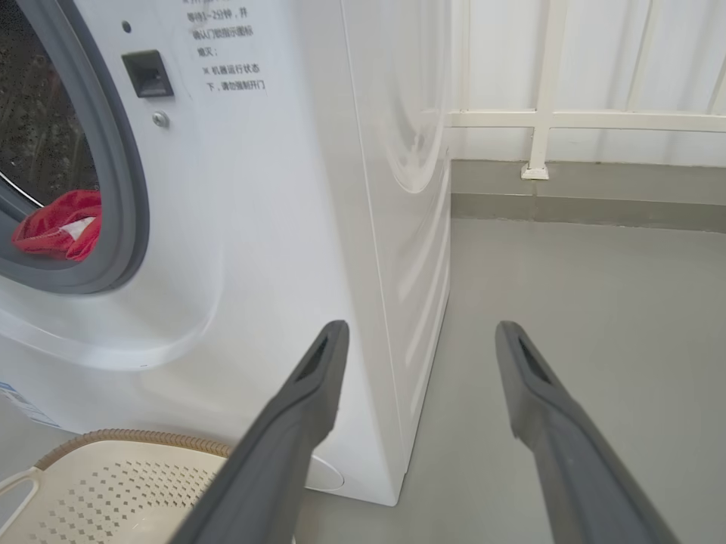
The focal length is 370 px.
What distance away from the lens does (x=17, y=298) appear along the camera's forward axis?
1.330 ft

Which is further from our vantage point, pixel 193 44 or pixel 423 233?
pixel 423 233

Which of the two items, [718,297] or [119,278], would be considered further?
[718,297]

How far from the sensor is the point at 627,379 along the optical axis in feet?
1.758

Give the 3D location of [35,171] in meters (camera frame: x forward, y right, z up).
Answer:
(0.551, -0.440, 0.134)

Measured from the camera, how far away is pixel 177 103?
0.214 metres

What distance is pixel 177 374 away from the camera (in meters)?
0.358

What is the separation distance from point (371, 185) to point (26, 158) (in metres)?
0.541

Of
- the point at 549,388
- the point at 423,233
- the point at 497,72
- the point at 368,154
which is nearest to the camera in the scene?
the point at 549,388

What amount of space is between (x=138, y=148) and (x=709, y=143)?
135.6 cm

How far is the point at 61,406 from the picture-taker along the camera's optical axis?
515 mm

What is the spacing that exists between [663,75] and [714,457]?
95.1cm

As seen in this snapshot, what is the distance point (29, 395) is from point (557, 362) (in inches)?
30.71

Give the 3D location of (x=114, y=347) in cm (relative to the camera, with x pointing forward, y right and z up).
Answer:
(39.6, -24.9, -7.7)

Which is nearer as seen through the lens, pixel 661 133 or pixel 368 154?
pixel 368 154

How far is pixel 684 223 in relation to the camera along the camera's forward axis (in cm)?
84.4

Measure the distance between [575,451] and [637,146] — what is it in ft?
4.270

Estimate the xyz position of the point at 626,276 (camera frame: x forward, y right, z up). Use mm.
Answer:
(743, 573, -8)

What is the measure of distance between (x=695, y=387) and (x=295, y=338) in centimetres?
62.7

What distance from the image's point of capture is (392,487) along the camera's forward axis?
0.393m

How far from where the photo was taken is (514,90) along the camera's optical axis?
1036 millimetres

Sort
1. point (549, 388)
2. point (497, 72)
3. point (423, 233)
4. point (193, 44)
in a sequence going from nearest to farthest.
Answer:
point (549, 388) < point (193, 44) < point (423, 233) < point (497, 72)

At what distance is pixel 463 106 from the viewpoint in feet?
3.614
